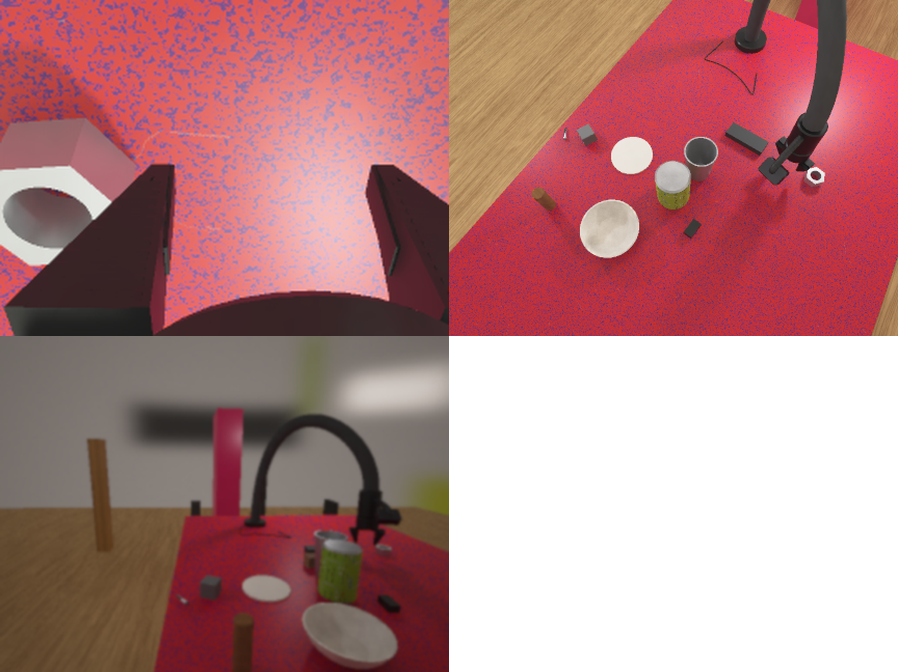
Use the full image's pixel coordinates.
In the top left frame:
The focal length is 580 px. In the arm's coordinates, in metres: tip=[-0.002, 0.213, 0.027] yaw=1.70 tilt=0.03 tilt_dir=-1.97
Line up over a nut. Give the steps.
Nut: at (57, 165)
Spot straight below the gripper: (265, 94)
Gap right in the image ≈ -0.054 m
Gap up in the image ≈ -0.009 m
Image right, in the arm's axes = (cos(yaw), sin(yaw)) = (cos(1.70), sin(1.70)) = (-0.129, 0.992)
Image up, in the arm's axes = (-sin(yaw), cos(yaw)) = (-0.992, -0.129)
Move = gap right * image right + gap up * image up = -0.054 * (-0.129, 0.992) + (-0.009) * (-0.992, -0.129) = (0.016, -0.052) m
New position = tip + move = (-0.002, 0.213) + (0.016, -0.052) = (0.014, 0.161) m
Distance to move = sqrt(0.016^2 + (-0.052)^2) = 0.054 m
Already lined up (within 0.02 m)? 0.054 >= 0.02, so no
